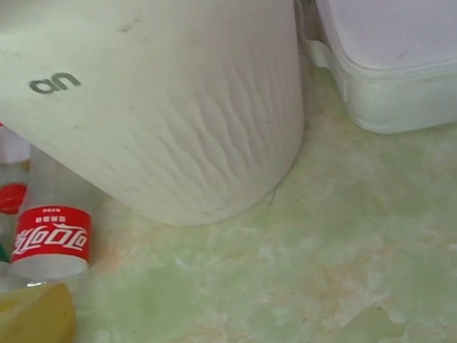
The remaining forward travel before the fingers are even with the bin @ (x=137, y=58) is 0.127 meters.
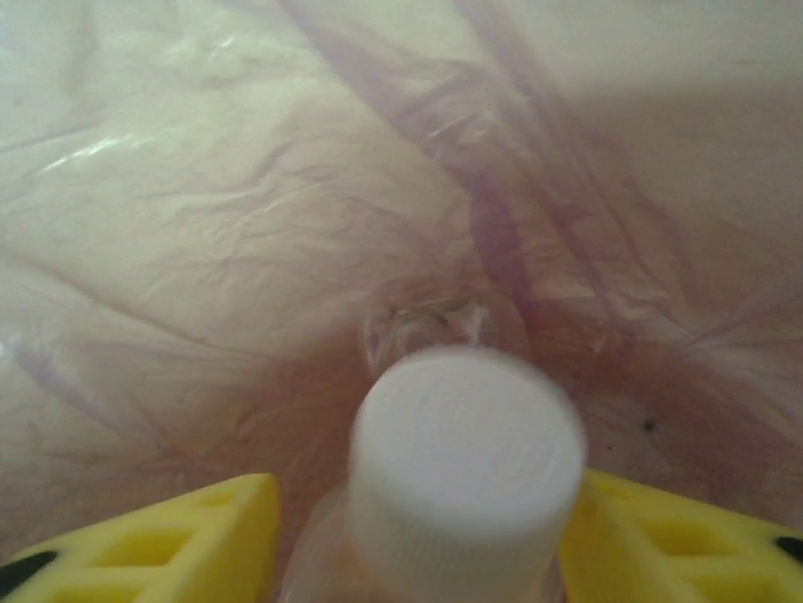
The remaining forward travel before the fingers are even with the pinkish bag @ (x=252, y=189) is 0.047 meters.
